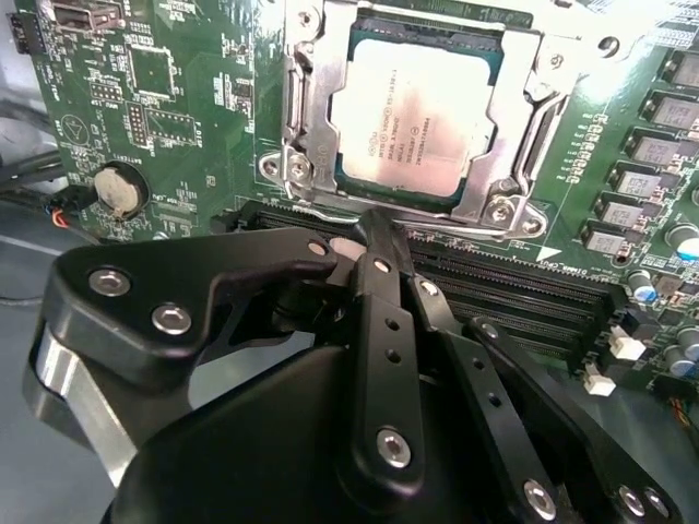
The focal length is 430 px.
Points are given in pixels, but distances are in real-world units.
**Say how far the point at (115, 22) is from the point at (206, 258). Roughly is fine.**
107mm

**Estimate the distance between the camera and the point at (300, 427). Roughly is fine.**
70mm

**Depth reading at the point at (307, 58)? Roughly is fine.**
131mm

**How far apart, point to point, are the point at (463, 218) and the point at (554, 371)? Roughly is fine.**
83mm

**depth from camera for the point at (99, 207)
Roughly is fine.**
196mm

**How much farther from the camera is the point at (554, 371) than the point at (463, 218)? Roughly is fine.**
31mm

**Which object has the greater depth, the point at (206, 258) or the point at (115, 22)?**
the point at (115, 22)

